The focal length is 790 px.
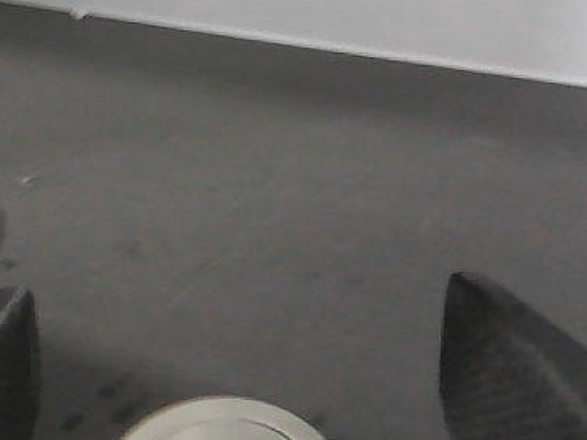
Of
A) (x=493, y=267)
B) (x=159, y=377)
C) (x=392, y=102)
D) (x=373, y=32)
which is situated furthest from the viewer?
(x=373, y=32)

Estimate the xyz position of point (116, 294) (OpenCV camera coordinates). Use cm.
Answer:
(-10.6, 4.5, 47.2)

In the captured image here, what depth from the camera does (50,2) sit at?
984 millimetres

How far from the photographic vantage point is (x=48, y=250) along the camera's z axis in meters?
0.510

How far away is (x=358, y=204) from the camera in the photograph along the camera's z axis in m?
0.569

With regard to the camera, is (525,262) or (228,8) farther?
(228,8)

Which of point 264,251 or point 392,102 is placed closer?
point 264,251

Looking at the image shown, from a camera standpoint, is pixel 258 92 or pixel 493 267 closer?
pixel 493 267

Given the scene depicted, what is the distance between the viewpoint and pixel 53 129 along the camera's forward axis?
667 mm

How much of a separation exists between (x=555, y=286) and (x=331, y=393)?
168mm

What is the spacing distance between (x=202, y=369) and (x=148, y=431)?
0.146 meters

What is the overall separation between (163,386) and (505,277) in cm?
22.1

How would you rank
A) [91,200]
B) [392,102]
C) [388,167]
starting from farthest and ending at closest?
1. [392,102]
2. [388,167]
3. [91,200]

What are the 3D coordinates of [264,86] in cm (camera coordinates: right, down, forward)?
(-2.8, -13.0, 75.8)

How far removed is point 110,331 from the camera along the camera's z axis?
1.458 feet

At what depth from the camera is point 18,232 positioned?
0.526 metres

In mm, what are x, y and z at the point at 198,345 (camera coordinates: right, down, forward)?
(-53, 68, 437)

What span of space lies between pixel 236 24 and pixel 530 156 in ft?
1.305

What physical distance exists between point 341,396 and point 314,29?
538mm

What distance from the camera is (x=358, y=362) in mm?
430

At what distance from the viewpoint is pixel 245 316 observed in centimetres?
45.8

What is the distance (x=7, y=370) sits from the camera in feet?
0.353

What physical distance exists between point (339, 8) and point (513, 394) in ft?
2.532
